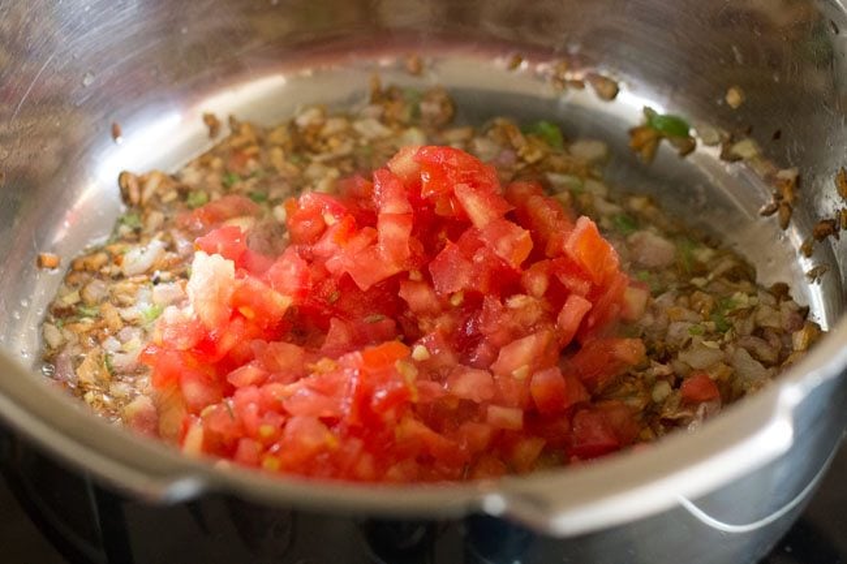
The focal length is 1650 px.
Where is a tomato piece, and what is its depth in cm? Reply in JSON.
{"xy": [452, 171], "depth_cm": 31.5}
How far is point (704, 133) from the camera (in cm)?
35.7
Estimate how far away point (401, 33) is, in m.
0.375
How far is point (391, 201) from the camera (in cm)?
31.3
